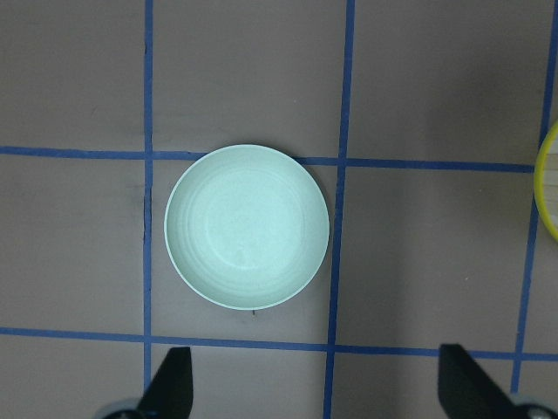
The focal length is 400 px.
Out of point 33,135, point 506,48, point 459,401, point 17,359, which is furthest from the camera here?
point 17,359

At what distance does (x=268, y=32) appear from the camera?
19.28 inches

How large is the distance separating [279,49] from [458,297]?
0.38 meters

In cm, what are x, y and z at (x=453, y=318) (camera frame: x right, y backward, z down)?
(22.2, -52.1, 13.8)

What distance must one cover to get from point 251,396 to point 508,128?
0.47m

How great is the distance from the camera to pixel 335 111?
0.50m

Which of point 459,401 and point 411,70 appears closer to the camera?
point 459,401

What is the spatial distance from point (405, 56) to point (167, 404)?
1.570 feet

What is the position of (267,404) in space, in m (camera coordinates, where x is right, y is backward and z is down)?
(-0.019, -0.543, 0.260)

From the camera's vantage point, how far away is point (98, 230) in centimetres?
52.4

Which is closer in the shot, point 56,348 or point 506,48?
point 506,48

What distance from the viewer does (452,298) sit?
518 mm

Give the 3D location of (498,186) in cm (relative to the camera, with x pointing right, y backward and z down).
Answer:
(26.9, -50.1, -3.1)

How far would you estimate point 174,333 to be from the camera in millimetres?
536

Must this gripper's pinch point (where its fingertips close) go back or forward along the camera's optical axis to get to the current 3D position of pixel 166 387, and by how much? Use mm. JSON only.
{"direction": "back", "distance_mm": 41}

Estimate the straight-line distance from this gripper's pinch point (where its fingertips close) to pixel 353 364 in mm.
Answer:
408

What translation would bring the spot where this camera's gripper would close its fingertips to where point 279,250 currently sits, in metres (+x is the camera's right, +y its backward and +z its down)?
(-0.015, -0.355, -0.007)

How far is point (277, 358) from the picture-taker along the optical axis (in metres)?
0.54

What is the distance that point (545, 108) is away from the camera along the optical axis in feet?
1.60

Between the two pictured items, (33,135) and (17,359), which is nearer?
(33,135)

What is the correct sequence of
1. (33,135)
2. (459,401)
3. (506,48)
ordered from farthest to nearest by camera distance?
(33,135) > (506,48) > (459,401)

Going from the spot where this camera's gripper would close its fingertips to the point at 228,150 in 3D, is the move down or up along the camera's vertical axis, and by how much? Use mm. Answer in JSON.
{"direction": "up", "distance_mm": 130}

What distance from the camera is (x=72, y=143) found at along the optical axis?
513 millimetres

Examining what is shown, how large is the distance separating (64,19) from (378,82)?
0.39 meters

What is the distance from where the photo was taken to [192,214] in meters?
0.51

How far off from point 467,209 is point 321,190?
184 millimetres

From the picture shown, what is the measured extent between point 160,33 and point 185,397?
46.8 cm
